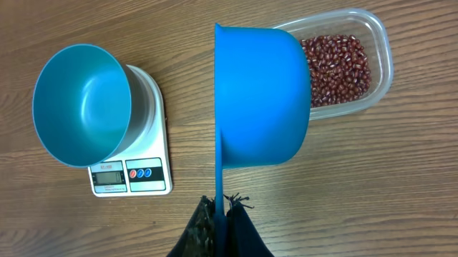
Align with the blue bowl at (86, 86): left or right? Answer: Should be left.
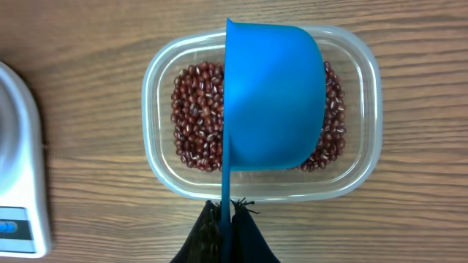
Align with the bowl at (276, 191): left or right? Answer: Should be right.
